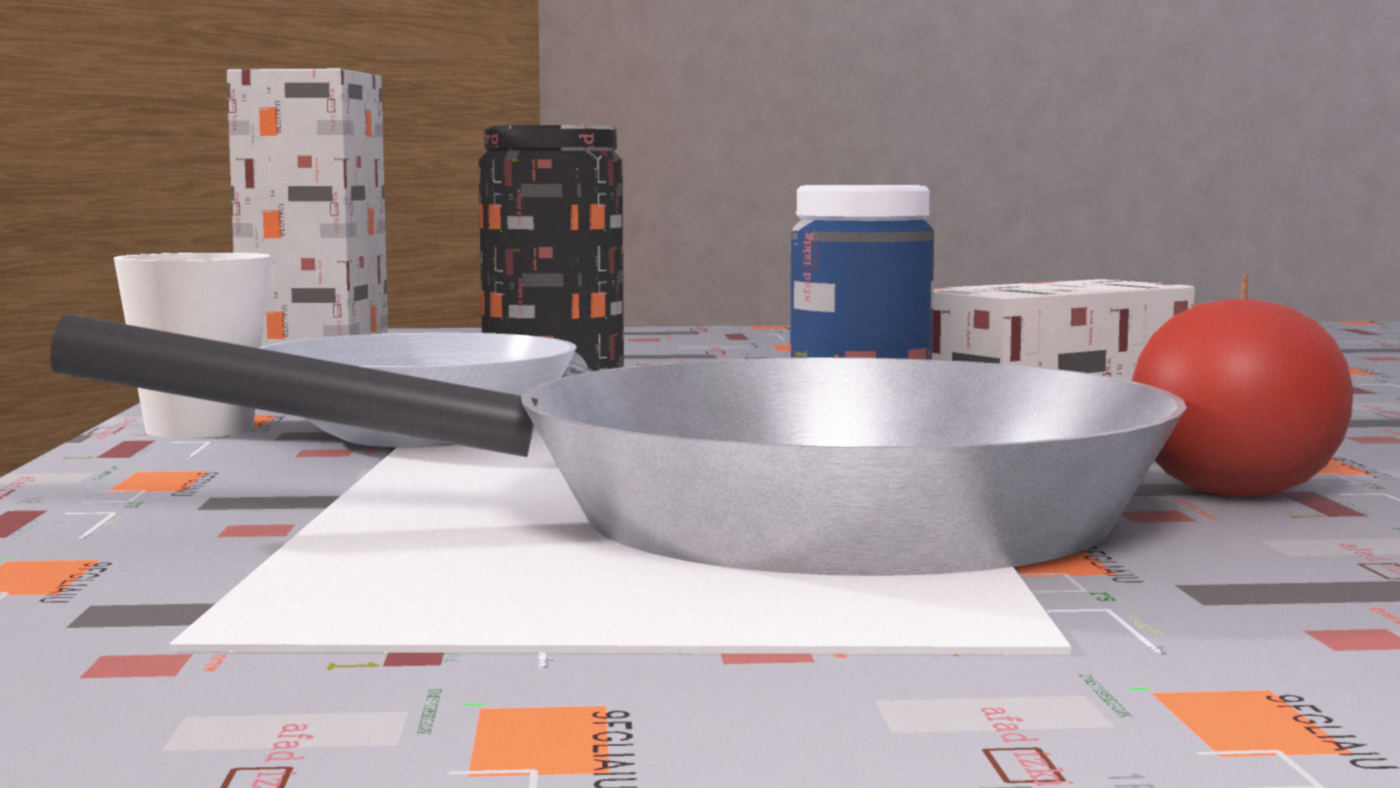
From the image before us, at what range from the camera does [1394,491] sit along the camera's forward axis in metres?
0.677

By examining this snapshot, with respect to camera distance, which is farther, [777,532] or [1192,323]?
[1192,323]

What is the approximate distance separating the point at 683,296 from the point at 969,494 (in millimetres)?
4123

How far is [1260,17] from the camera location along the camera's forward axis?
3.524 meters

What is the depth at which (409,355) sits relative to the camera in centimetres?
86.8

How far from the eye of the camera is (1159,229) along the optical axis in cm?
371.6

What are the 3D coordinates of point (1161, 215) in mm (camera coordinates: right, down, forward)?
(1021, -395, 3710)

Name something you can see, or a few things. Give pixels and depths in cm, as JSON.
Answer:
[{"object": "box", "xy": [311, 197], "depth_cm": 92.3}, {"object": "jar", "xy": [862, 273], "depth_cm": 74.2}]

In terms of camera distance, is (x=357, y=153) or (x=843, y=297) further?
(x=357, y=153)

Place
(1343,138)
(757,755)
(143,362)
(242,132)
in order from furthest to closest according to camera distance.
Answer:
(1343,138)
(242,132)
(143,362)
(757,755)

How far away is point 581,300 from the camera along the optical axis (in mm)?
992

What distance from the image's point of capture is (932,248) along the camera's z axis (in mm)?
762

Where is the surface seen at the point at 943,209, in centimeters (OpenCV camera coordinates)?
(59.0, -44.7, 406.5)

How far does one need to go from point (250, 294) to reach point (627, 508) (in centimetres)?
33.8

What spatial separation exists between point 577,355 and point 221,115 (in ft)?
11.223

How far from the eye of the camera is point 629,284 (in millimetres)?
4748

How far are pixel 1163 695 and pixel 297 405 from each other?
32.7 cm

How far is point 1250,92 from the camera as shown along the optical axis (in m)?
3.554
